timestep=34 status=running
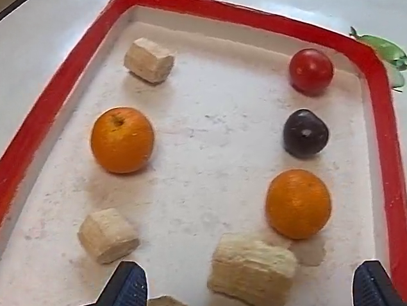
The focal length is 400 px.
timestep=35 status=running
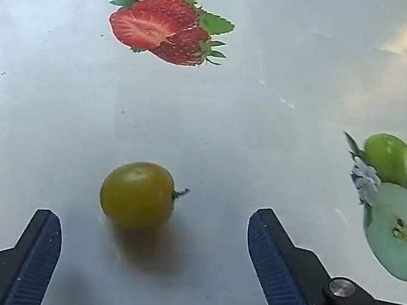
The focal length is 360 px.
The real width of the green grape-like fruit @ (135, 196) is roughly 1.1 inches.
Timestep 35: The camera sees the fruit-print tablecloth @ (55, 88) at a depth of 6.8 inches.
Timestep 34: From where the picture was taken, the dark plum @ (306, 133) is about 8.9 inches away.
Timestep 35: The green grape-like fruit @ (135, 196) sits 4.9 inches from the camera.
